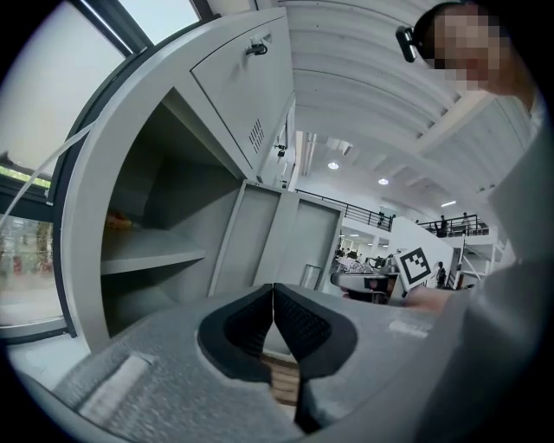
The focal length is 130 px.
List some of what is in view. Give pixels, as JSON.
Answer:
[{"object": "shelf", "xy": [146, 258]}]

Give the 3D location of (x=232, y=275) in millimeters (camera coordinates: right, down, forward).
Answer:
(-106, 139, 302)

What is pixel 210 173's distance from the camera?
1.128 feet

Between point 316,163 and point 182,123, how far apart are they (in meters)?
6.54

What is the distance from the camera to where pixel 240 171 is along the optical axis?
283 mm

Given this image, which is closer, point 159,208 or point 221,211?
point 221,211

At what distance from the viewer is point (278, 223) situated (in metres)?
0.30

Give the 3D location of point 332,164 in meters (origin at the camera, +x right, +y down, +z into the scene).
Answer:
(2.621, -2.508, 5.397)

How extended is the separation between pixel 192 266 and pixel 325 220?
377mm

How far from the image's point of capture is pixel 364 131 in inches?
49.04

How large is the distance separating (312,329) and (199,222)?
1.193 ft

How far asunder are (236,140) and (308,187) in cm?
641.5

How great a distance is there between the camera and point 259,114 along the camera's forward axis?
0.847 feet

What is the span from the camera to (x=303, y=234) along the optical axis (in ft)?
0.99

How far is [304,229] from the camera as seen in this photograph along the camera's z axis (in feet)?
1.00

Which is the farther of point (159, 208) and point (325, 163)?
point (325, 163)

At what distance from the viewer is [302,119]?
142.2 cm

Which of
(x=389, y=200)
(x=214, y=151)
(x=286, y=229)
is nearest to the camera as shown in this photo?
(x=214, y=151)
